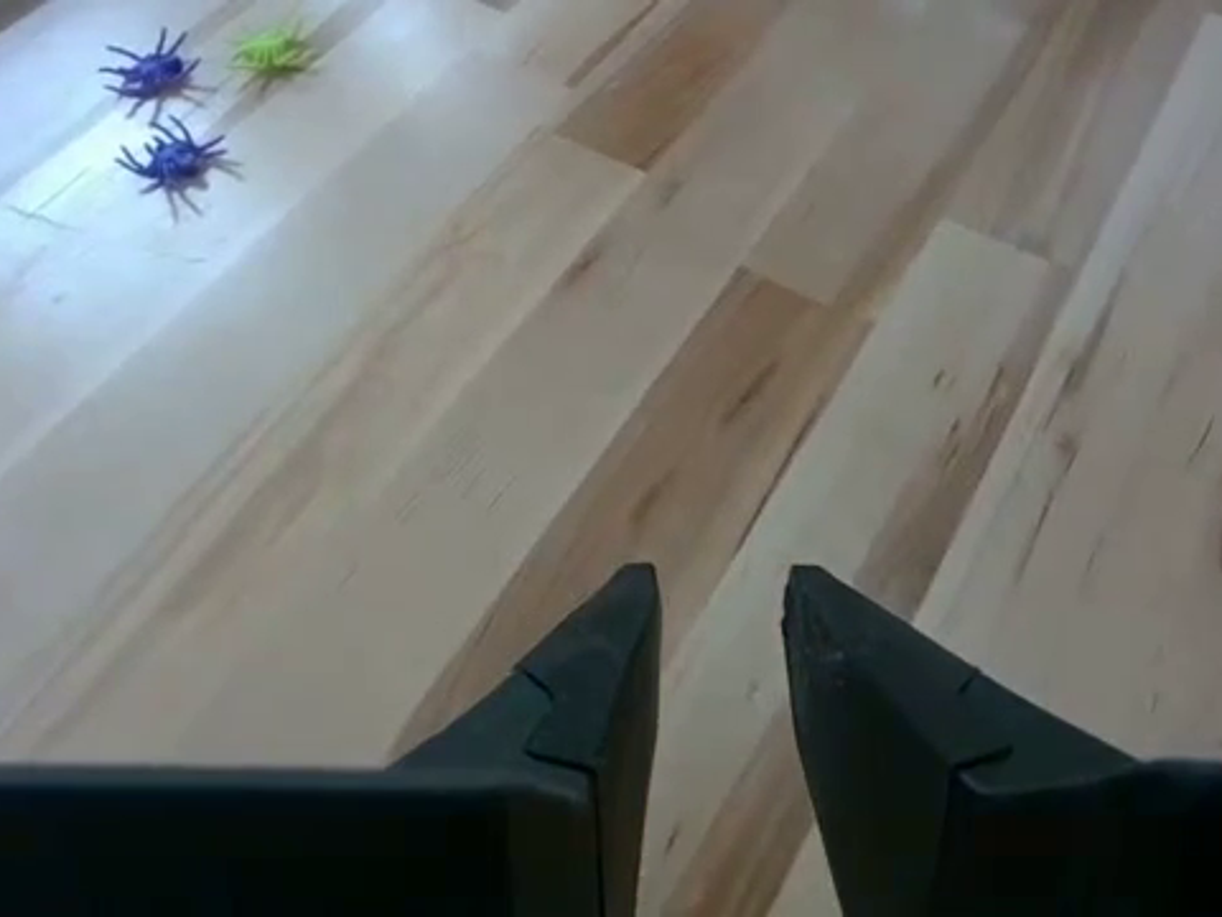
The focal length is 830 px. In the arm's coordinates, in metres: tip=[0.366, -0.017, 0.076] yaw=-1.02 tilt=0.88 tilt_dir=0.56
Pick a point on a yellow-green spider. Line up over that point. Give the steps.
Yellow-green spider: at (273, 54)
Where the gripper would land: (705, 747)
Gap right in the image ≈ -0.149 m
Gap up in the image ≈ 0.241 m
Image right, in the arm's axes = (cos(yaw), sin(yaw)) = (cos(-1.02), sin(-1.02)) = (0.523, -0.852)
Image up, in the arm's axes = (-sin(yaw), cos(yaw)) = (0.852, 0.523)
Move = gap right × image right + gap up × image up = -0.149 × (0.523, -0.852) + 0.241 × (0.852, 0.523) = (0.127, 0.253) m
New position = tip + move = (0.366, -0.017) + (0.127, 0.253) = (0.493, 0.236) m
Distance to move = √(0.127² + 0.253²) = 0.283 m
Lined up before the move (within 0.02 m)? 0.283 ≥ 0.02, so no
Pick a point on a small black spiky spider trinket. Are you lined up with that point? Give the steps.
Small black spiky spider trinket: at (176, 164)
Where the gripper would land: (705, 747)
Gap right in the image ≈ -0.170 m
Gap up in the image ≈ 0.185 m
Image right, in the arm's axes = (cos(yaw), sin(yaw)) = (cos(-1.02), sin(-1.02)) = (0.523, -0.852)
Image up, in the arm's axes = (-sin(yaw), cos(yaw)) = (0.852, 0.523)
Move = gap right × image right + gap up × image up = -0.170 × (0.523, -0.852) + 0.185 × (0.852, 0.523) = (0.069, 0.242) m
New position = tip + move = (0.366, -0.017) + (0.069, 0.242) = (0.435, 0.225) m
Distance to move = √(0.069² + 0.242²) = 0.252 m
Lined up (within 0.02 m)? 0.252 ≥ 0.02, so no
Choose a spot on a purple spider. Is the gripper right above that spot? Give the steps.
Purple spider: at (154, 77)
Where the gripper would land: (705, 747)
Gap right in the image ≈ -0.191 m
Gap up in the image ≈ 0.230 m
Image right, in the arm's axes = (cos(yaw), sin(yaw)) = (cos(-1.02), sin(-1.02)) = (0.523, -0.852)
Image up, in the arm's axes = (-sin(yaw), cos(yaw)) = (0.852, 0.523)
Move = gap right × image right + gap up × image up = -0.191 × (0.523, -0.852) + 0.230 × (0.852, 0.523) = (0.096, 0.283) m
New position = tip + move = (0.366, -0.017) + (0.096, 0.283) = (0.462, 0.266) m
Distance to move = √(0.096² + 0.283²) = 0.299 m
Lined up (within 0.02 m)? 0.299 ≥ 0.02, so no
